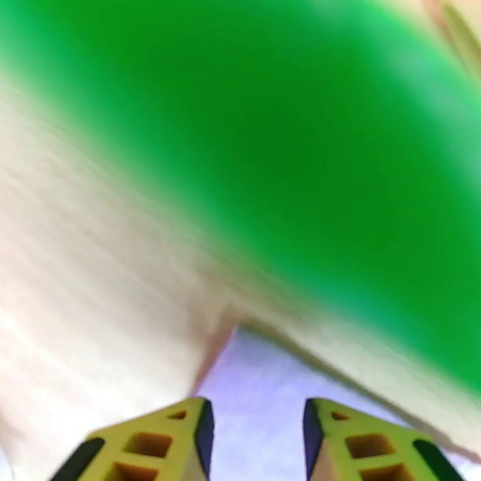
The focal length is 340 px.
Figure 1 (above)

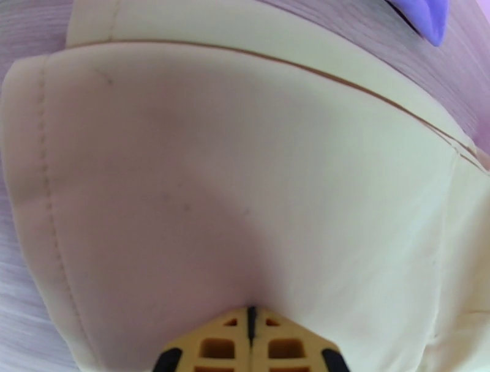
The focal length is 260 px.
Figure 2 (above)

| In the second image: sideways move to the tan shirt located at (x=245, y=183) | 0.3 centimeters left |
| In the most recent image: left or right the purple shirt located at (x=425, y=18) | right |
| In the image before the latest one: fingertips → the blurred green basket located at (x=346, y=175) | 8.0 centimeters |
